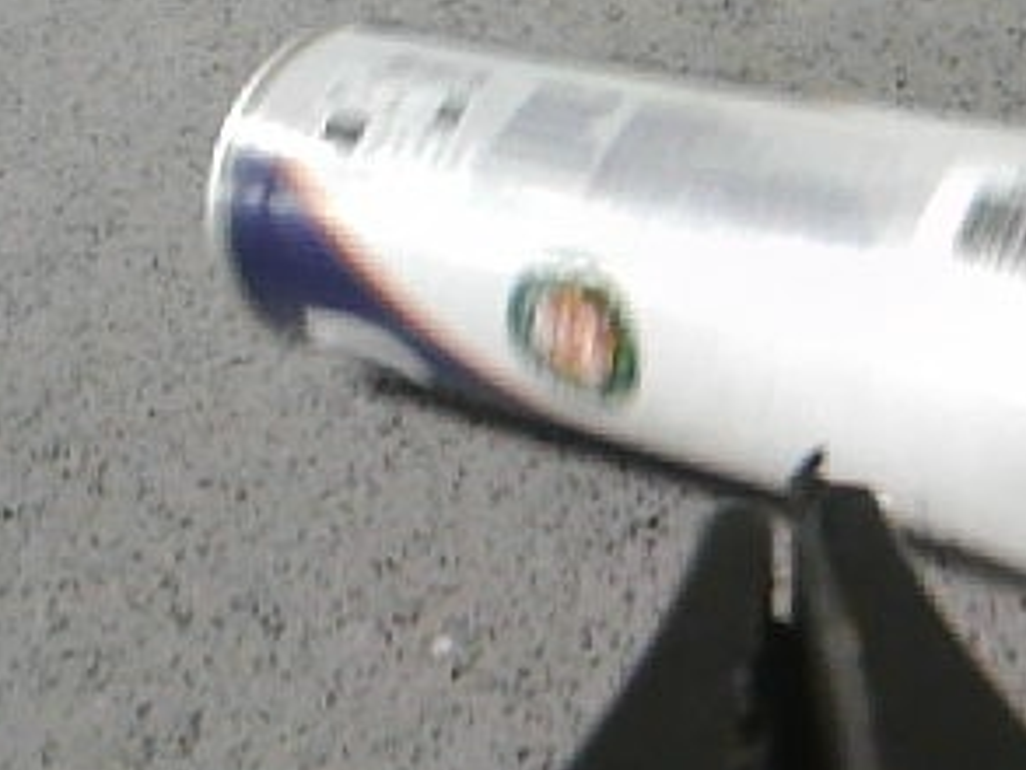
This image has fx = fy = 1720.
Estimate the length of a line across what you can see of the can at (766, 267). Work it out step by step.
True size ≈ 6.8 cm
Edge pixels: (723, 473), (802, 100)
Size in pixels = √((802 − 723)² + (473 − 100)²) = 381 px
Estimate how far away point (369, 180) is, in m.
0.329
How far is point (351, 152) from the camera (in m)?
0.333
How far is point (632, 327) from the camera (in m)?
0.299
